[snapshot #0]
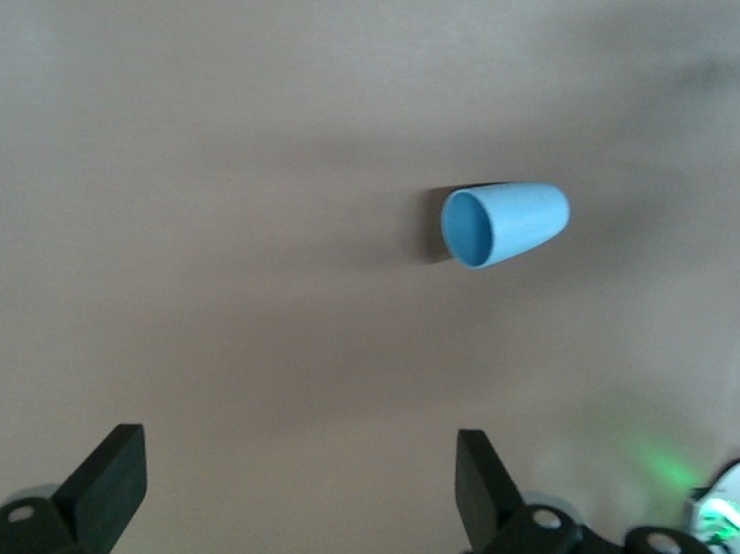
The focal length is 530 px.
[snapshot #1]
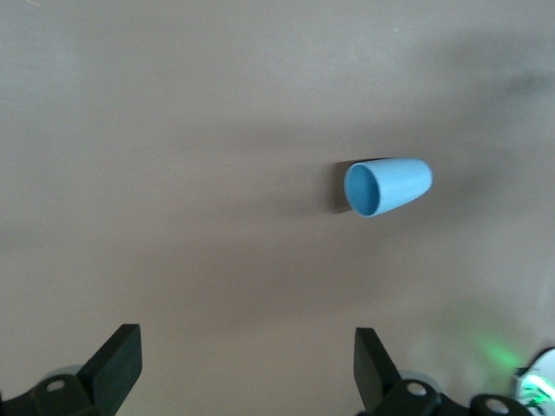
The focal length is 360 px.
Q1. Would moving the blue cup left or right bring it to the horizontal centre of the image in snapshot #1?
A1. left

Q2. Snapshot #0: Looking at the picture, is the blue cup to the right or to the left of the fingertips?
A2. right

